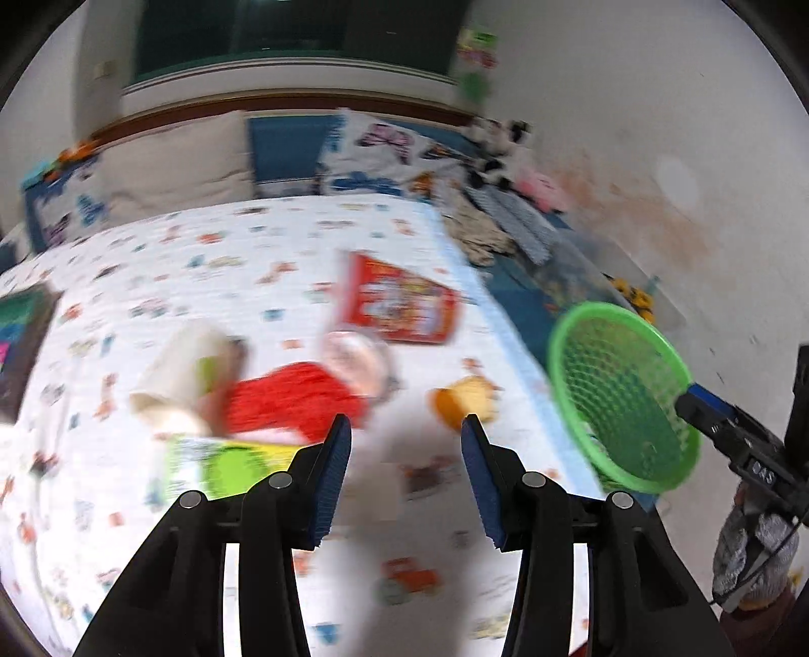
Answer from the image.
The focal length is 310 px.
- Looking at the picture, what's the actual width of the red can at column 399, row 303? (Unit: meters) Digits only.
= 0.064
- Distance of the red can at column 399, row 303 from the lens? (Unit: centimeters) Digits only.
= 25.9
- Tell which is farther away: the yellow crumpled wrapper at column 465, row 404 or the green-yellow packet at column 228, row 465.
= yellow crumpled wrapper
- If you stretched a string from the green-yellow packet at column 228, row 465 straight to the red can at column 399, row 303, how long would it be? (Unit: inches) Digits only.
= 7.1
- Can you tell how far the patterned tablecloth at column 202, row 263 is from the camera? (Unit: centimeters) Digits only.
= 32.8
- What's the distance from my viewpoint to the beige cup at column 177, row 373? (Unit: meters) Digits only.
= 0.168
